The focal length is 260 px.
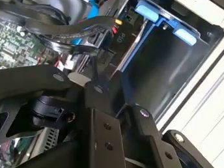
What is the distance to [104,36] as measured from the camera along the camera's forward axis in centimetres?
18.9

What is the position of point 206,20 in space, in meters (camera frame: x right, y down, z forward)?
(0.061, -0.041, 0.169)

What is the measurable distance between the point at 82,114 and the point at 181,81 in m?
0.117

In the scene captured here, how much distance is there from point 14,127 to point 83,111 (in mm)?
32

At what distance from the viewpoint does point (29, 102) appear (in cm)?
10.7

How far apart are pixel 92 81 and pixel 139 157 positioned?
51 mm

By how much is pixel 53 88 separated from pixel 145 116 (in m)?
0.047

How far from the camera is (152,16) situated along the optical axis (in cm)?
17.7

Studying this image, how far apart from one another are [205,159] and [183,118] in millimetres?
274

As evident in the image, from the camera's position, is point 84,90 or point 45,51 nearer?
point 84,90

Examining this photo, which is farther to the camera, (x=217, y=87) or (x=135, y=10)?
(x=217, y=87)

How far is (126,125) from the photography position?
0.126 meters

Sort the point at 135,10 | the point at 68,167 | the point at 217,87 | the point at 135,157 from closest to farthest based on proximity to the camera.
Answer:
the point at 68,167 < the point at 135,157 < the point at 135,10 < the point at 217,87

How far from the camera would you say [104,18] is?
0.177 meters

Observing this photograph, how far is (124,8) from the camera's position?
0.593 ft

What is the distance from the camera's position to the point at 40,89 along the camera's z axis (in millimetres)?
106

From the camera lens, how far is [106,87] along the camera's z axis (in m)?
0.139

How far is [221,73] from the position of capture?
0.358 meters

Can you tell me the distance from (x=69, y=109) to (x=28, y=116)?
0.74 inches

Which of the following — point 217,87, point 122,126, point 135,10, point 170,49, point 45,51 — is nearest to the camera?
point 122,126

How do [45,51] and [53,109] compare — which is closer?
[53,109]

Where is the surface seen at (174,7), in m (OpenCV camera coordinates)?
(0.042, -0.052, 0.178)

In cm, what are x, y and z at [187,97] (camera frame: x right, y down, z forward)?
(5.6, 1.0, 19.3)
